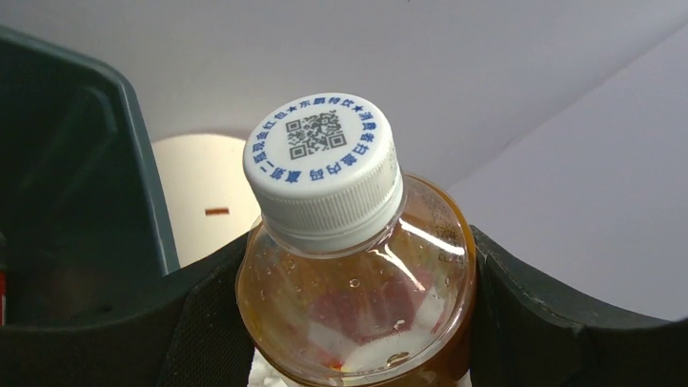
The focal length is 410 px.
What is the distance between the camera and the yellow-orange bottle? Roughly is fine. 9 cm
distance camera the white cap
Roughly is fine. 8 cm
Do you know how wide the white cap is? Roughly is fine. 3 cm
